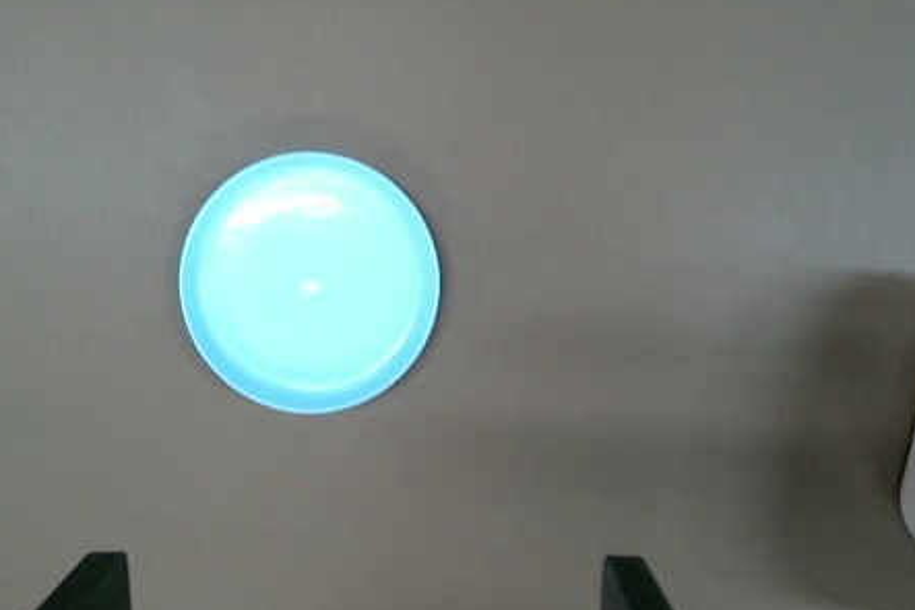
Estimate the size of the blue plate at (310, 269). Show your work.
Physical size: about 18.8 cm
Edges: (309, 151), (309, 412)
Size in the image = 412 - 151 = 261 px
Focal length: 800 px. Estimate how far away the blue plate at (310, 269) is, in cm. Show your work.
Depth = focal length * physical size / size in the image = 800 * 18.8 / 261 = 57.6 cm
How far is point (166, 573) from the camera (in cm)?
60.2
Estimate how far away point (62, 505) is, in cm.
59.9
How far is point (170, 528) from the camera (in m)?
0.599
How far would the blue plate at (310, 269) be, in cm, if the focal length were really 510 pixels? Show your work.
Depth = focal length * physical size / size in the image = 510 * 18.8 / 261 = 36.7 cm
